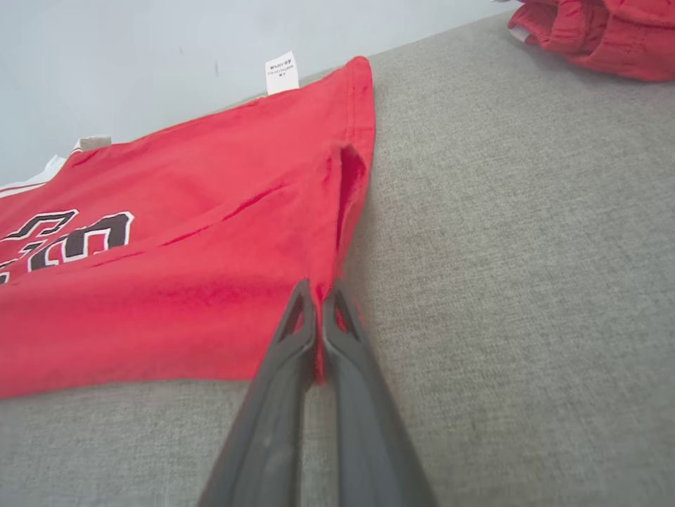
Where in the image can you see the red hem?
(294,359)

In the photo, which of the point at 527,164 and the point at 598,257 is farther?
the point at 527,164

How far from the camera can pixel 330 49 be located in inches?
19.38

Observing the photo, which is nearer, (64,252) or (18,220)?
(64,252)

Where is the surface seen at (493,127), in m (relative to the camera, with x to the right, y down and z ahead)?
(0.084, -0.067, 0.191)

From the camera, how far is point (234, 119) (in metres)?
0.281

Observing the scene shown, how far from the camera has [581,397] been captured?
98 millimetres

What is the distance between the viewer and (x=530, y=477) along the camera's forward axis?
0.293 feet

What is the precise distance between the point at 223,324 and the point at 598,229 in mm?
153

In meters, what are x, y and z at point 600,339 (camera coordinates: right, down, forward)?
(0.084, 0.027, 0.107)

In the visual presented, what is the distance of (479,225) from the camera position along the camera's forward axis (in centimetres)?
14.8

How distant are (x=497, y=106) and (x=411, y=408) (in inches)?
6.97

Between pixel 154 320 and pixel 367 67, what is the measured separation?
0.762 ft

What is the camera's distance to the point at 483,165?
0.172 metres

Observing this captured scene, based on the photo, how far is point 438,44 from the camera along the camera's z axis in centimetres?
30.8

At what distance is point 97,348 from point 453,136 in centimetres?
20.9

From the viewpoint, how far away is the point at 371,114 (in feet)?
0.765

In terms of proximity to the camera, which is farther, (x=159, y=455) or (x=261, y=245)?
(x=261, y=245)
